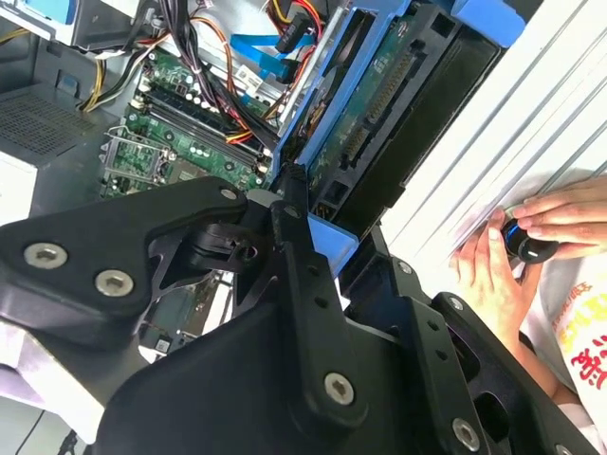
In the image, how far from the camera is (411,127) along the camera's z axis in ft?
0.369

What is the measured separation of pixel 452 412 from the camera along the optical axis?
68 mm

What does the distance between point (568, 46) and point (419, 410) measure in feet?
1.510

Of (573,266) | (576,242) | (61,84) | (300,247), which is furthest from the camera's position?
(573,266)

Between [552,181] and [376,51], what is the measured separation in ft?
1.461

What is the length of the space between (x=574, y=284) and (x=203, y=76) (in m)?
0.640

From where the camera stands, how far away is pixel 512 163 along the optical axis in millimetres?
450

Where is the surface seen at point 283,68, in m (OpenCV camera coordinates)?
(-0.011, -0.093, 0.222)

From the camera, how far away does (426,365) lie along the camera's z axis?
0.077 metres

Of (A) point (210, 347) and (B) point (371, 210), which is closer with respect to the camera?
(A) point (210, 347)

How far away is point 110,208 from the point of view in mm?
82

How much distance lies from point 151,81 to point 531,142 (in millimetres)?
434

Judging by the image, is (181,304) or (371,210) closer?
(371,210)

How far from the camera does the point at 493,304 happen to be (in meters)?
0.486

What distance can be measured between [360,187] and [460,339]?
0.182 feet

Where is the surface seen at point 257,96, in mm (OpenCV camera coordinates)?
(-44, -130, 377)

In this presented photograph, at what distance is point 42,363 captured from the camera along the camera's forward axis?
6.2 centimetres

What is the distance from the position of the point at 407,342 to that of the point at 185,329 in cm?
40.3

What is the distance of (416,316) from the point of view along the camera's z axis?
0.301 feet

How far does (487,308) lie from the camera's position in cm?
49.3

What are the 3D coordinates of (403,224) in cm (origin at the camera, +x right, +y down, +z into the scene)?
(13.4, -0.2, 49.7)

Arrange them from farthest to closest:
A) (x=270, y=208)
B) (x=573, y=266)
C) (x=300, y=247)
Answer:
(x=573, y=266) > (x=270, y=208) > (x=300, y=247)

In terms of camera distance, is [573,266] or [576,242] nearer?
[576,242]
